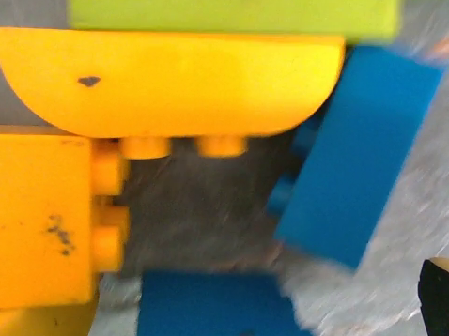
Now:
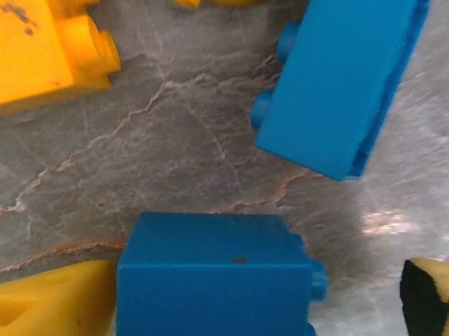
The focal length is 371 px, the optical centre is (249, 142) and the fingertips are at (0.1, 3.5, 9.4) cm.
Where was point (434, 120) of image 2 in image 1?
[418, 188]
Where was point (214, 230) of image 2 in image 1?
[216, 295]
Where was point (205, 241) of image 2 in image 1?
[211, 307]
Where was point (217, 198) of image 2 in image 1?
[217, 257]
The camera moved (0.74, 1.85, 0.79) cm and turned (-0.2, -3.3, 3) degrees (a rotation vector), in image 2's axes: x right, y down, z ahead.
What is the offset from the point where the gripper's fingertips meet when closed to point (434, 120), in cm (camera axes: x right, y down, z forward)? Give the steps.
Match in image 1: (418, 188)
Lens distortion: small
Corrected for the turn = (418, 188) rotated by (0.2, 3.3, -3) degrees = (447, 178)
Shift in y = 178 - 120 = 58 px
Pixels from centre = 178 - 142 = 36 px
Depth = (focal length × move down - pixels from centre × move ahead) / shift = (371 × 1.85 - 36 × 0.79) / 58 = (686.35 - 28.44) / 58 = 657.91 / 58 = 11.3 cm
Right of the camera = (x - centre x) × depth / focal length = (434 - 249) × 11.3 / 371 = 5.6 cm
Down from the camera = (y - centre y) × depth / focal length = (120 - 142) × 11.3 / 371 = -0.7 cm
Offset = (right, down, depth) - fingertips = (5.6, -0.7, 11.3) - (0.1, 3.5, 9.4) = (5.5, -4.2, 1.9) cm
Between the fingers? no
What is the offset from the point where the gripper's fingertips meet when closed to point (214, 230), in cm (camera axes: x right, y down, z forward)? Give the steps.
Match in image 1: (216, 295)
Lens distortion: small
Corrected for the turn = (216, 295) rotated by (0.2, 3.3, -3) degrees = (245, 294)
Shift in y = 294 - 230 = 64 px
Pixels from centre = 294 - 142 = 152 px
Depth = (focal length × move down - pixels from centre × move ahead) / shift = (371 × 1.85 - 152 × 0.79) / 64 = (686.35 - 120.08) / 64 = 566.27 / 64 = 8.8 cm
Right of the camera = (x - centre x) × depth / focal length = (214 - 249) × 8.8 / 371 = -0.8 cm
Down from the camera = (y - centre y) × depth / focal length = (230 - 142) × 8.8 / 371 = 2.1 cm
Offset = (right, down, depth) - fingertips = (-0.8, 2.1, 8.8) - (0.1, 3.5, 9.4) = (-0.9, -1.4, -0.6) cm
Between the fingers? maybe
